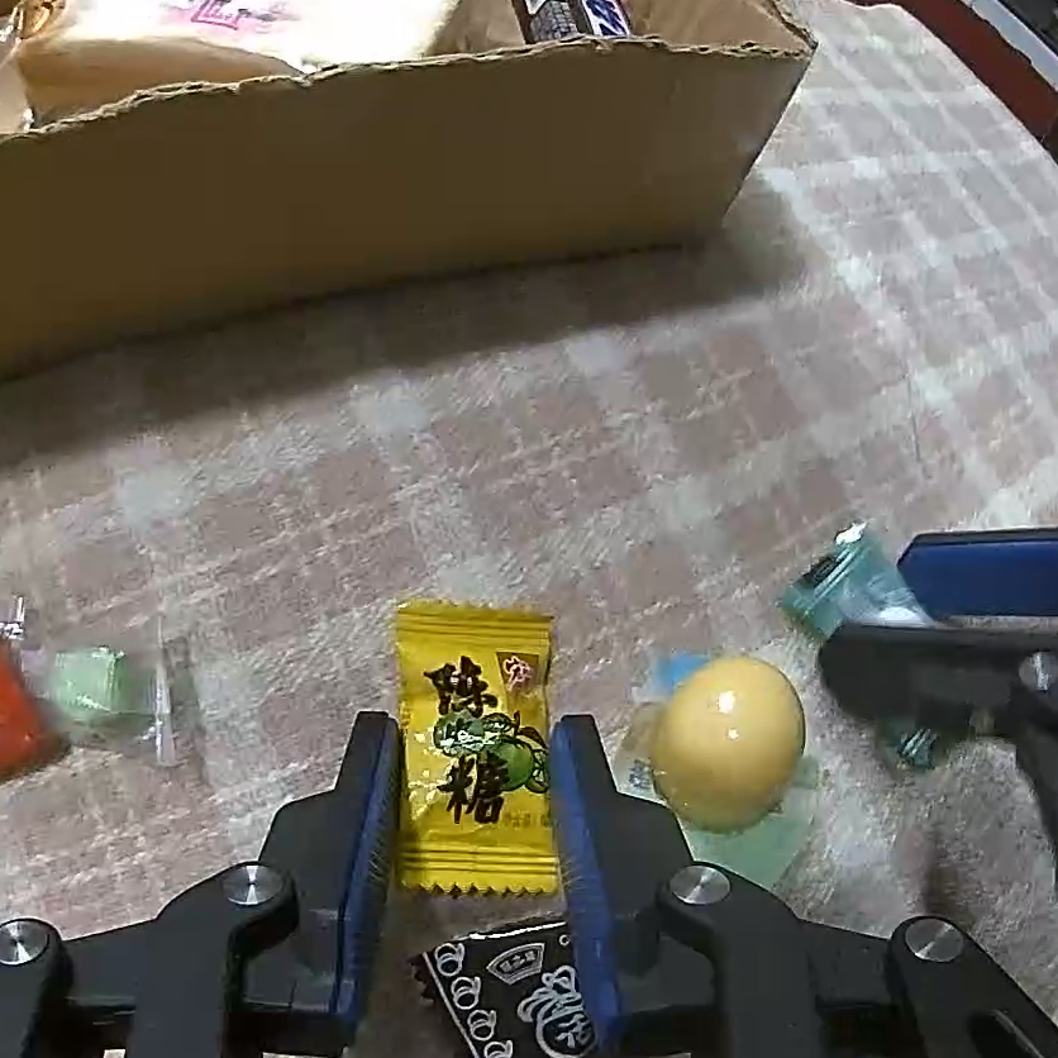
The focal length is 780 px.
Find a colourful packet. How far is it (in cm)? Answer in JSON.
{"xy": [472, 670], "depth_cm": 12.4}
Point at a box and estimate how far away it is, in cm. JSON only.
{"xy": [0, 253], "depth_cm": 10.5}
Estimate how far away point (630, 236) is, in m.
0.173
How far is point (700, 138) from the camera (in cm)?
14.3
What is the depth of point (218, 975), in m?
0.064
